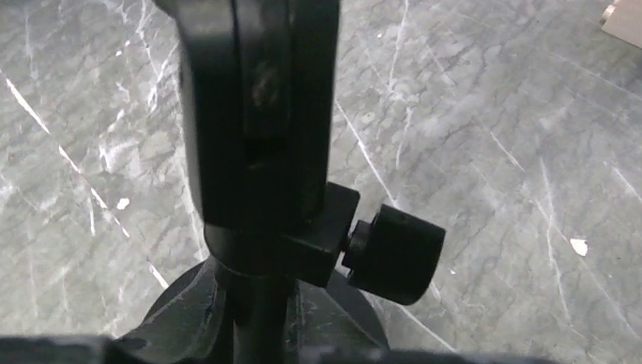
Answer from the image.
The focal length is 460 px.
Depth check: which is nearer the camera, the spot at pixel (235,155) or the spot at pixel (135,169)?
the spot at pixel (235,155)
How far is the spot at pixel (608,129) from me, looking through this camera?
0.29 m
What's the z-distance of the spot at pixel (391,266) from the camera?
0.09 m
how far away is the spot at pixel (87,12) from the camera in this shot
0.33 m
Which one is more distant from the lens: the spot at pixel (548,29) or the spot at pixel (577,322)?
the spot at pixel (548,29)
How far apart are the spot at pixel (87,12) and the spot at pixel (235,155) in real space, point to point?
0.33 m
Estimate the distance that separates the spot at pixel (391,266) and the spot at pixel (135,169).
0.21 m
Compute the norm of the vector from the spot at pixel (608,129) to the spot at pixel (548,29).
0.09 m
